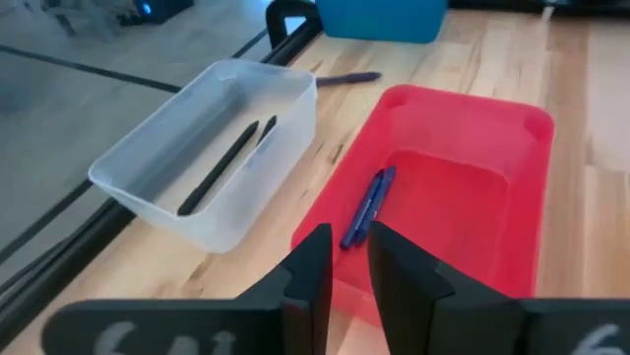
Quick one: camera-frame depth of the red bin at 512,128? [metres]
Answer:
0.254 metres.
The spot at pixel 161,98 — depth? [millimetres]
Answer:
2036 millimetres.
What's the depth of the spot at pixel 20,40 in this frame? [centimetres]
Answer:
300.1 centimetres.
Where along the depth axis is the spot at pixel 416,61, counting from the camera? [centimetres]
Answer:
42.0 centimetres.
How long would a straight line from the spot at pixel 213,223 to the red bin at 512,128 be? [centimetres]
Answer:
24.4 centimetres.
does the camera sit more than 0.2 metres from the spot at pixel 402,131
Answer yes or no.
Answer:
Yes.
